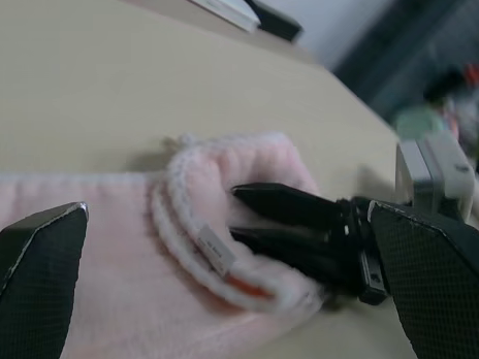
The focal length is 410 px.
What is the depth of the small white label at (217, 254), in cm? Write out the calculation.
Actual size ≈ 2.3 cm
Edge pixels: (199, 234), (230, 267)
Apparent size = sqrt((230 - 199)^2 + (267 - 234)^2) = 45 px
Distance = focal length * actual size / apparent size = 410 * 2.3 / 45 = 21.0 cm
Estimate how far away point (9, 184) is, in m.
0.19
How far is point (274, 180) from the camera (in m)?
0.29
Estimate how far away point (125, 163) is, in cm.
25.7
